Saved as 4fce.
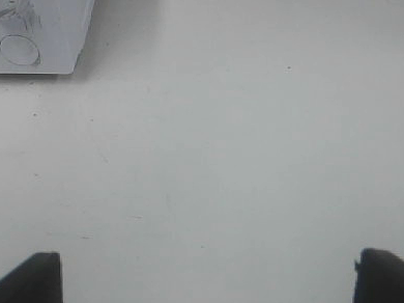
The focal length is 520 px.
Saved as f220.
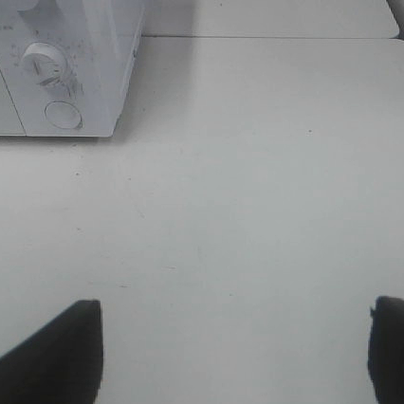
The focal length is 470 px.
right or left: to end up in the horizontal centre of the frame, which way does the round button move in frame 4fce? Right
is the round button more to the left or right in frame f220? Left
